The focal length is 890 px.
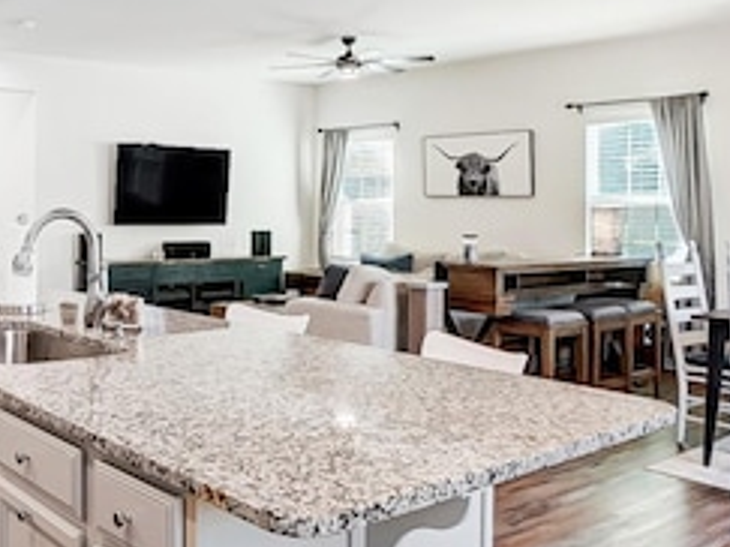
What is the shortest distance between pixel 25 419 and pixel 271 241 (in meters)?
7.38

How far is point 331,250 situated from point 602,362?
10.8 feet

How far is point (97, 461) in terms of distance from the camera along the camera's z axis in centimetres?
157

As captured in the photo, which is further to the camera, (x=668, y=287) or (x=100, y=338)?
(x=668, y=287)

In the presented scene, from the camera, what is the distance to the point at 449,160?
27.2 ft

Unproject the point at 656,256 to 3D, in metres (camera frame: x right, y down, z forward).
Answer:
(2.06, -0.15, 7.30)

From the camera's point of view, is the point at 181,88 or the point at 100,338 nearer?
the point at 100,338

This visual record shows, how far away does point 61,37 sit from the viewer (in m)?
6.13

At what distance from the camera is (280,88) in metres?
9.15

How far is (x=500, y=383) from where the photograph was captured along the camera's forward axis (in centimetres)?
215

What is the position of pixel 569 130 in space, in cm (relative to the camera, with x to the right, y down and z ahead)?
(154, -116, 759)

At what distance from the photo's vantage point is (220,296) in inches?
317

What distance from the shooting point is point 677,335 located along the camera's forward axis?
16.5 ft

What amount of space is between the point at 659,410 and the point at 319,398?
0.66 meters

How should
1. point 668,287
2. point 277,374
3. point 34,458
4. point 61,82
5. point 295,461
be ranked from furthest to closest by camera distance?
point 61,82 → point 668,287 → point 277,374 → point 34,458 → point 295,461

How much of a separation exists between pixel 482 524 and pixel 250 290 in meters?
6.52

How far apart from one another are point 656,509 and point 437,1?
118 inches

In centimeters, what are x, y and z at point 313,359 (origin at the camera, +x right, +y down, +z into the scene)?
(-15, 22, 239)

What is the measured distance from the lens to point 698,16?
20.9ft

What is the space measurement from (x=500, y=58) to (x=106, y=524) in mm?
6928

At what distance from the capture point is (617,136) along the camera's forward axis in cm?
744

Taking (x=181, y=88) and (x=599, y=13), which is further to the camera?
(x=181, y=88)

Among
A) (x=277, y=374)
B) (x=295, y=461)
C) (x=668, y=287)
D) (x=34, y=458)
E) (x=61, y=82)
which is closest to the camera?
(x=295, y=461)
